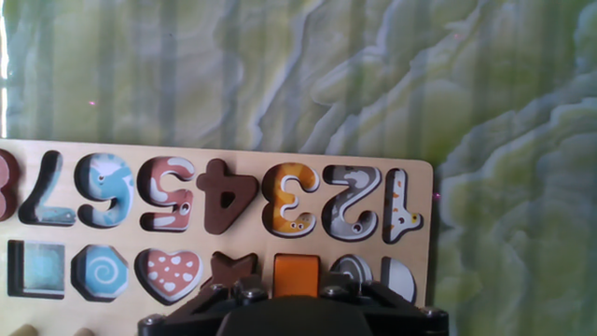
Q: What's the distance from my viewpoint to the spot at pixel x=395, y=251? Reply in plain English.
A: The spot at pixel x=395, y=251 lies at roughly 26.9 centimeters from the camera.
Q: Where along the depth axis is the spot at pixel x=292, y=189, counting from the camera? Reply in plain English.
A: The spot at pixel x=292, y=189 is at a depth of 26.9 centimeters.
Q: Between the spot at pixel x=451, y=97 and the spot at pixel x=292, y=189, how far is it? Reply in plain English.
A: The spot at pixel x=451, y=97 lies at a distance from the spot at pixel x=292, y=189 of about 11.7 centimeters.
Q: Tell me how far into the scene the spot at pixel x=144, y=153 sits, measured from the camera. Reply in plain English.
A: The spot at pixel x=144, y=153 sits 27.0 centimeters from the camera.
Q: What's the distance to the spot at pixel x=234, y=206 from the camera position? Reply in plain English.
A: Along the camera's viewing axis, the spot at pixel x=234, y=206 is 26.0 centimeters out.
